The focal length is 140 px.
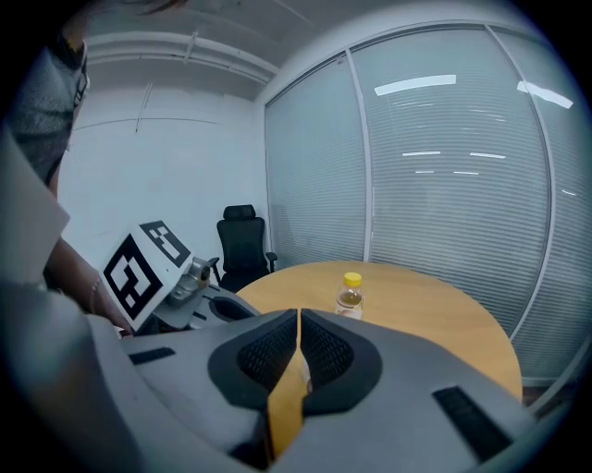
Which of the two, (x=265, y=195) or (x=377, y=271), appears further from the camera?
(x=265, y=195)

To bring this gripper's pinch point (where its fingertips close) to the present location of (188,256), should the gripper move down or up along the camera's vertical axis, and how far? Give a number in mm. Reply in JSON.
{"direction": "up", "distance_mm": 35}

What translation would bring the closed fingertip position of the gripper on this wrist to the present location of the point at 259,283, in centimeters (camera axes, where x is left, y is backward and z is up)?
(17.8, -51.8, -15.3)

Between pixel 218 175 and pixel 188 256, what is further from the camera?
pixel 218 175

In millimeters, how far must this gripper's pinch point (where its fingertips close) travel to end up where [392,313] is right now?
455

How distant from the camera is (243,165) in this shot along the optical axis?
1.489 metres

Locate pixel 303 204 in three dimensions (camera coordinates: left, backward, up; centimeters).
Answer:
(-3.9, -115.4, 29.0)

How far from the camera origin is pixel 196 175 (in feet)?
3.896

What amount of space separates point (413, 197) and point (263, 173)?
1.419 metres

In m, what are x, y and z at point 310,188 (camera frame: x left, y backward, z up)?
(-0.089, -1.077, 0.401)

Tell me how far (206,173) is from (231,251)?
2.928 ft

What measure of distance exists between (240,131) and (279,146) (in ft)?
2.211

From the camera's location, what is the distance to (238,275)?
1374 millimetres

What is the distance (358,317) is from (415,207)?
66.7 centimetres

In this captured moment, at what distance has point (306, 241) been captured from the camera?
121.2 centimetres

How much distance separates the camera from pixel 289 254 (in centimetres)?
140.7

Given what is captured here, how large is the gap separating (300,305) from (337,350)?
435mm

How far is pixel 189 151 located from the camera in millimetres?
1088

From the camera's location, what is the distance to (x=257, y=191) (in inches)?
62.88

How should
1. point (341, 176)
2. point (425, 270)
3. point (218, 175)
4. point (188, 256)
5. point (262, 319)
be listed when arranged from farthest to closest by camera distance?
point (218, 175), point (341, 176), point (425, 270), point (188, 256), point (262, 319)

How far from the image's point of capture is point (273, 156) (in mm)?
1321

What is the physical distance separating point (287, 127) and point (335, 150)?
625 mm

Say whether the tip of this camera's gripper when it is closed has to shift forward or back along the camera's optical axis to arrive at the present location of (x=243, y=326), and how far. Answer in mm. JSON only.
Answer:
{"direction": "back", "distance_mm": 34}

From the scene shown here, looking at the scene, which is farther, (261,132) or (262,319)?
(261,132)

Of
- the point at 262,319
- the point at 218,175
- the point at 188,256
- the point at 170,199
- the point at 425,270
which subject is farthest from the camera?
the point at 218,175

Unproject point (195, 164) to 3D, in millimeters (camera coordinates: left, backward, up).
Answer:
(1075, -1159, 773)

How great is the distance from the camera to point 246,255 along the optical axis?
4.866 feet
